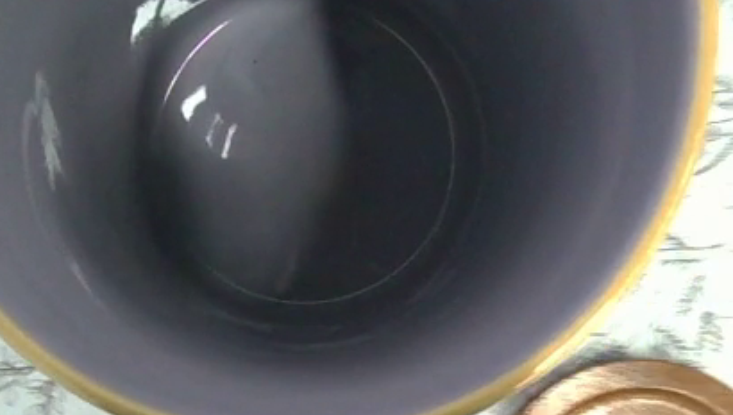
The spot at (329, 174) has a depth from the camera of 16.0 cm.
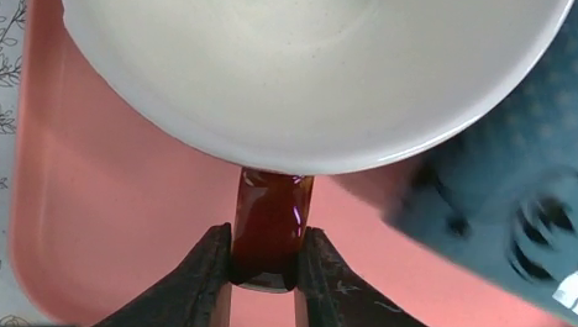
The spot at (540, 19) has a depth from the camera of 10.5 cm.
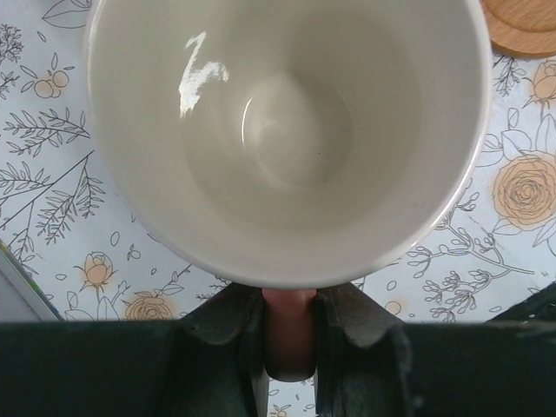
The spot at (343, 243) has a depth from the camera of 9.7 cm.
